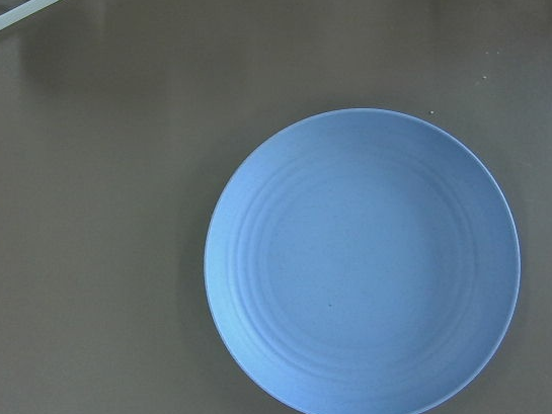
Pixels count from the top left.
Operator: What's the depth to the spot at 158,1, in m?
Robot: about 0.37 metres
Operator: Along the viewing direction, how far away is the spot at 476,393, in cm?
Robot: about 36 centimetres
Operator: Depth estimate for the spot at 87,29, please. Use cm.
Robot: about 37 centimetres
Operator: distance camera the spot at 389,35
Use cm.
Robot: about 37 centimetres
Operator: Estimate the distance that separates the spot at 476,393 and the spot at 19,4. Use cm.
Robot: about 47 centimetres
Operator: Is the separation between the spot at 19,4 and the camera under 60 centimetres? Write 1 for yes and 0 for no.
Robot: 1
